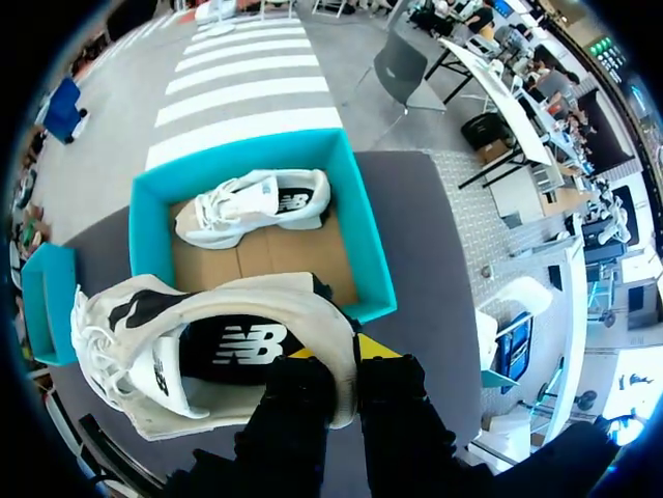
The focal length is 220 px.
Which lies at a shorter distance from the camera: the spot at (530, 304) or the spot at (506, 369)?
The spot at (530, 304) is closer to the camera.
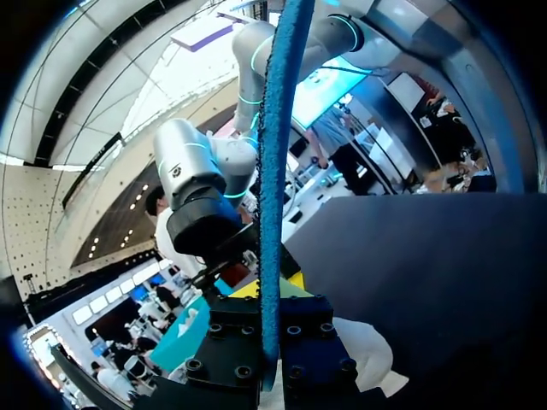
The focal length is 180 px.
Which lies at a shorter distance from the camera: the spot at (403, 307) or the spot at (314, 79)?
The spot at (403, 307) is closer to the camera.
